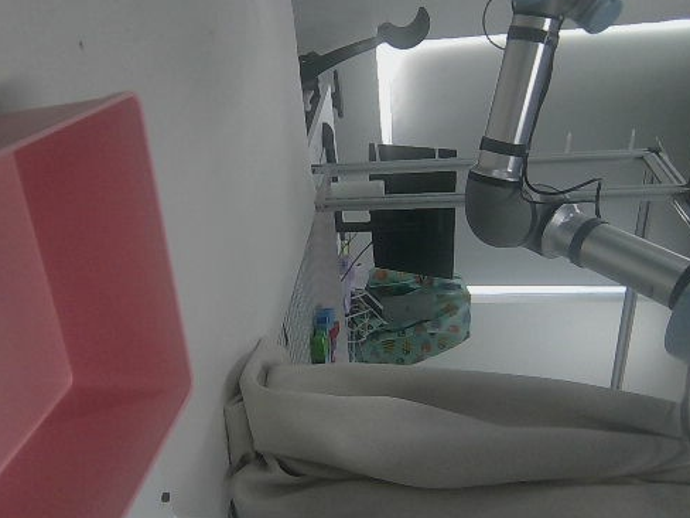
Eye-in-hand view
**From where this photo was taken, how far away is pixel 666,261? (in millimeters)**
~939 millimeters

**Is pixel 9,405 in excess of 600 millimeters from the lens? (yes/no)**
no

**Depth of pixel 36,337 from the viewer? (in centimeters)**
~45.1 centimeters

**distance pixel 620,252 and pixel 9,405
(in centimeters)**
~83.2 centimeters

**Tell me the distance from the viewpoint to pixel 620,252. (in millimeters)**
~969 millimeters

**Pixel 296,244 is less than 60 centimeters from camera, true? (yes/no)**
no

